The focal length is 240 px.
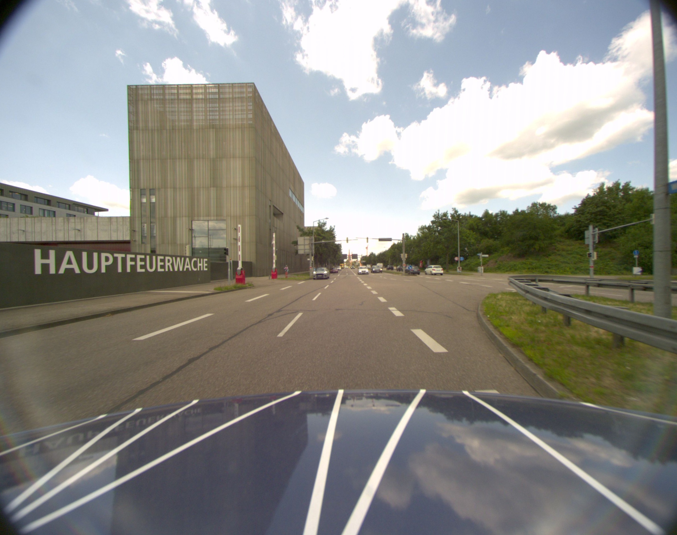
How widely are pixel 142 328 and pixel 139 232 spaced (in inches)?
1416

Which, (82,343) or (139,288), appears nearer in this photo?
(82,343)

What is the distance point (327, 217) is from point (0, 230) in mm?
47498

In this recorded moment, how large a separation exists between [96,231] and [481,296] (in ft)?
157

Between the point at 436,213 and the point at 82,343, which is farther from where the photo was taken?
the point at 436,213

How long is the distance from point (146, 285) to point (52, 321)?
8.28 meters

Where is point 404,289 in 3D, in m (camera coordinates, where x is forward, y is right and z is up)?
(16.48, 4.51, -1.48)

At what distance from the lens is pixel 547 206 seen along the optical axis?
6150 centimetres

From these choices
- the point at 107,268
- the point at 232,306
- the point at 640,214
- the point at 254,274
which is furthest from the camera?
the point at 640,214

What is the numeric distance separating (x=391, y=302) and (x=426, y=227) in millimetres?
41338

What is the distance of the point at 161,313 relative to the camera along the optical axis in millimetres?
9547

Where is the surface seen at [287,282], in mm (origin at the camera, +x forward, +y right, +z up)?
(25505, -5332, -1591)

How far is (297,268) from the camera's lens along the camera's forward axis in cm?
6101

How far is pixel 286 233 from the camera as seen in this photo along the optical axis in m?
50.5

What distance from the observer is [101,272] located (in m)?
12.5

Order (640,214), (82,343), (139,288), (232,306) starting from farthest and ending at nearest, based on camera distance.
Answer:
(640,214)
(139,288)
(232,306)
(82,343)

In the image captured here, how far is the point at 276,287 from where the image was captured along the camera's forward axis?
2083 centimetres

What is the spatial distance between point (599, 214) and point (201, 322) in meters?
62.5

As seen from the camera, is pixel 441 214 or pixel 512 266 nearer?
pixel 512 266

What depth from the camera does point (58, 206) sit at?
80274 millimetres

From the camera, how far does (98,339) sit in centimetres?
616

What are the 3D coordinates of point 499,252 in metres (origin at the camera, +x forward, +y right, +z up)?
(51.38, 34.45, 3.20)

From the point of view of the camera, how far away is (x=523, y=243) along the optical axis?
141 feet
